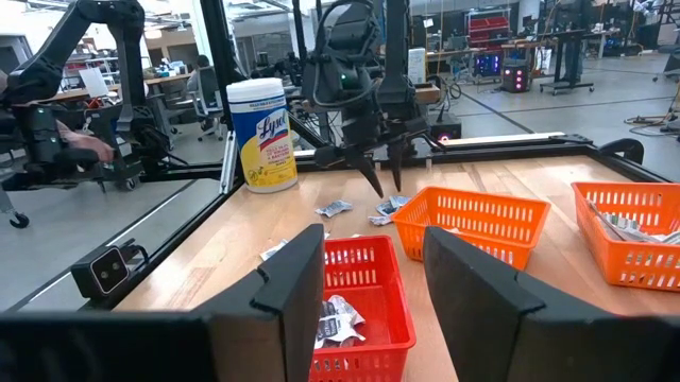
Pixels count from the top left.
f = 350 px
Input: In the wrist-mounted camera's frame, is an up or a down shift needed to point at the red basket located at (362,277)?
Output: Down.
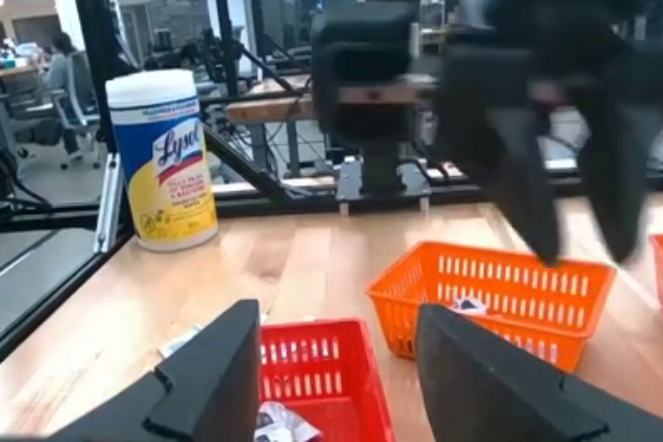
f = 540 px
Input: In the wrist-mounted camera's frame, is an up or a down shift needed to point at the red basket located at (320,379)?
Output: Down.
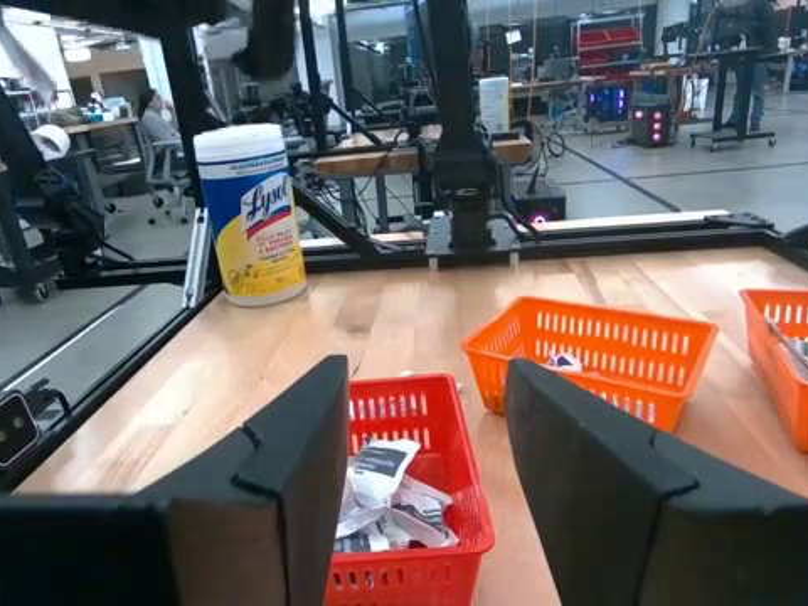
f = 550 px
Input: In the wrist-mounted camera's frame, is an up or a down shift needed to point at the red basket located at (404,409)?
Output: Down.
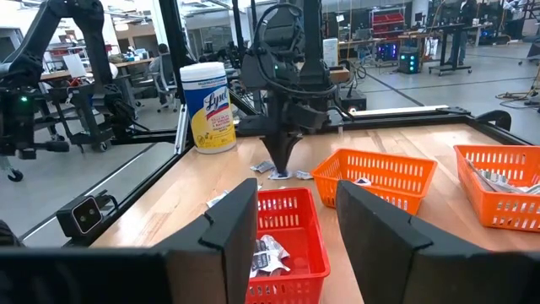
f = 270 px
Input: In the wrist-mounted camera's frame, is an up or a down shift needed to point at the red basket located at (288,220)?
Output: Down.
